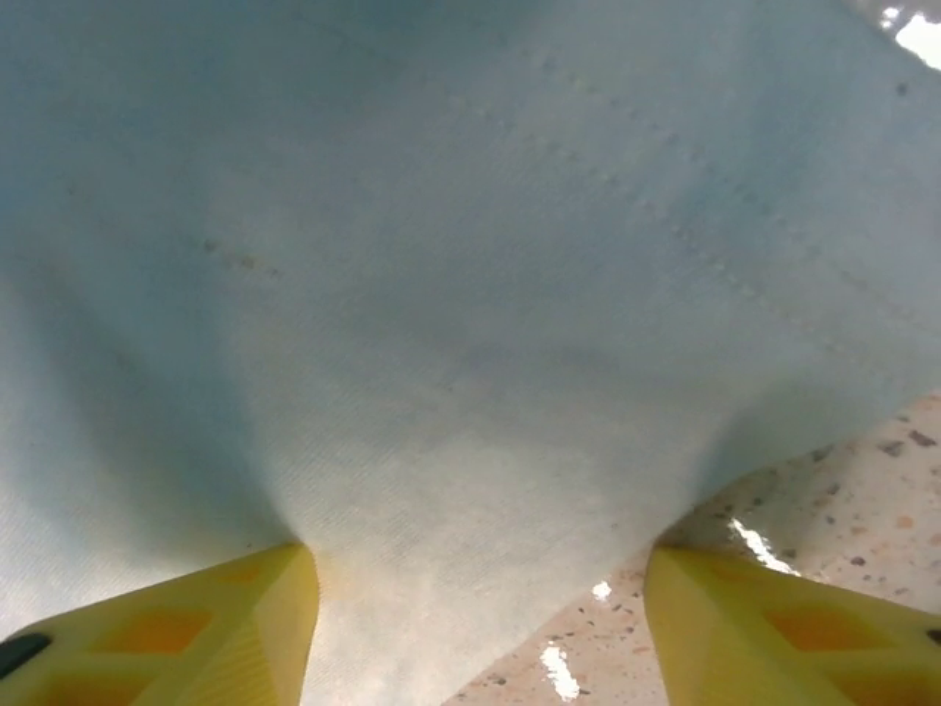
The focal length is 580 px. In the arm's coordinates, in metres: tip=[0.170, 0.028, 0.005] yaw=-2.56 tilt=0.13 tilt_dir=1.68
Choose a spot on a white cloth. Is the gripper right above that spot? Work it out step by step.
White cloth: at (443, 294)
Where the gripper would land: (481, 572)
Gap right in the picture ≈ -0.003 m
Gap up in the picture ≈ 0.052 m
Picture right, in the arm's axes = (cos(yaw), sin(yaw)) = (cos(-2.56), sin(-2.56)) = (-0.836, -0.549)
Picture up, in the arm's axes = (-sin(yaw), cos(yaw)) = (0.549, -0.836)
Move = gap right × picture right + gap up × picture up = -0.003 × (-0.836, -0.549) + 0.052 × (0.549, -0.836) = (0.031, -0.042) m
Goal = tip + move = (0.170, 0.028) + (0.031, -0.042) = (0.201, -0.014) m
Length of the move = √(0.031² + (-0.042)²) = 0.052 m
Lined up (within 0.02 m)? 0.052 ≥ 0.02, so no
